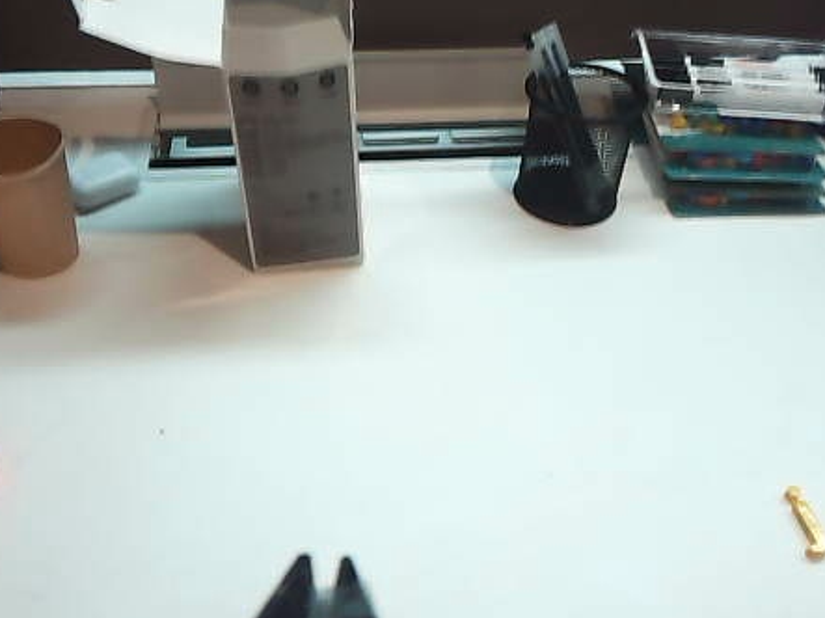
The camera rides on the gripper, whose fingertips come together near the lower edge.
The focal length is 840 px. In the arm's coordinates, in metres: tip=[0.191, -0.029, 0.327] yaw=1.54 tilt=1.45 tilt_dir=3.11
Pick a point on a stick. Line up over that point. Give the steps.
Stick: at (805, 523)
Going straight down, the gripper lands: below the image
Offset right in the image: about 0.222 m
Offset up in the image: about 0.235 m
Image right, in the arm's axes = (cos(yaw), sin(yaw)) = (cos(1.54), sin(1.54)) = (0.031, 1.000)
Image up, in the arm's axes = (-sin(yaw), cos(yaw)) = (-1.000, 0.031)
Move = offset right * image right + offset up * image up = 0.222 * (0.031, 1.000) + 0.235 * (-1.000, 0.031) = (-0.228, 0.229) m
New position = tip + move = (0.191, -0.029) + (-0.228, 0.229) = (-0.037, 0.200) m
Distance to move = sqrt((-0.228)^2 + 0.229^2) = 0.323 m
Lined up before the move (within 0.02 m)? 0.323 >= 0.02, so no
